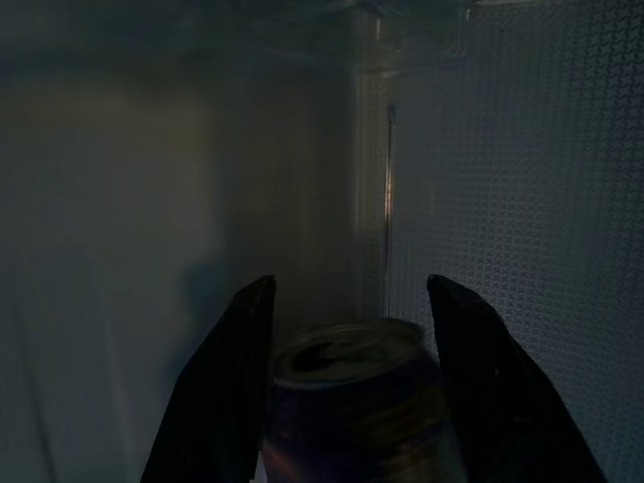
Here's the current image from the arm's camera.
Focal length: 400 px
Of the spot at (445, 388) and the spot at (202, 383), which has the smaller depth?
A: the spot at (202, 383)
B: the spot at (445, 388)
A
